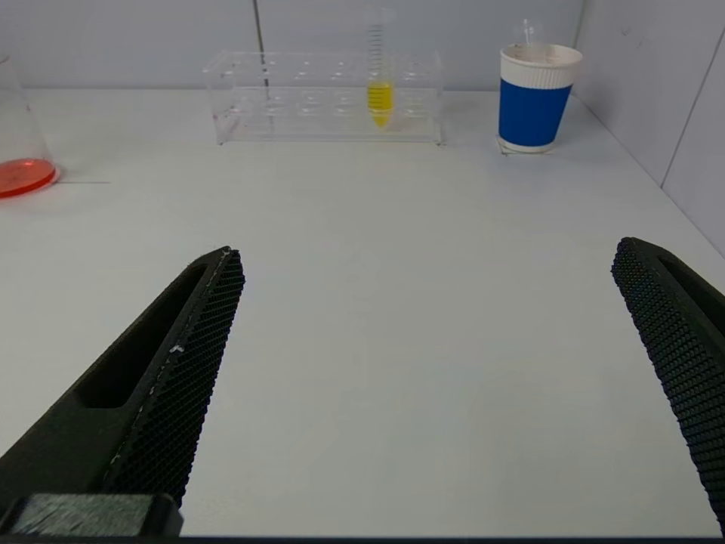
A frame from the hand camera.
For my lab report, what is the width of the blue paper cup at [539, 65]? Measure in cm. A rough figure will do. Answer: About 6 centimetres
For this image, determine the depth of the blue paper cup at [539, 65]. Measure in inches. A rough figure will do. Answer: About 17 inches
